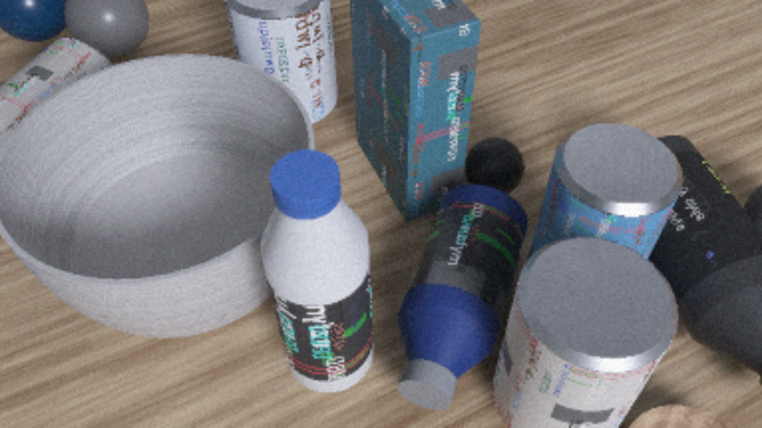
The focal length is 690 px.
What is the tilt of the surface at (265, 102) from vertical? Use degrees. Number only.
5
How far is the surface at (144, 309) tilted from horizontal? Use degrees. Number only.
84
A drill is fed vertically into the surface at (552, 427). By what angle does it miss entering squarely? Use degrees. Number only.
90
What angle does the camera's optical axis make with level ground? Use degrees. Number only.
51
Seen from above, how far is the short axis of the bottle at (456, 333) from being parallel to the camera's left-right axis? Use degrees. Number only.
21
